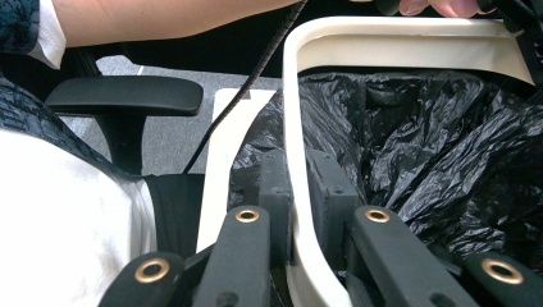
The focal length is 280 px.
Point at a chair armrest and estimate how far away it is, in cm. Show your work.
Pixel: (124, 96)
Endpoints: (49, 95), (202, 95)
Size in pixels = 202 − 49 = 153 px
True size ≈ 26.7 cm
Depth = focal length × true size ÷ size in pixels = 280 × 26.7 ÷ 153 = 48.9 cm
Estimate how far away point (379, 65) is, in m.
0.187
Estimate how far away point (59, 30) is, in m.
0.332
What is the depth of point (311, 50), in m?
0.179
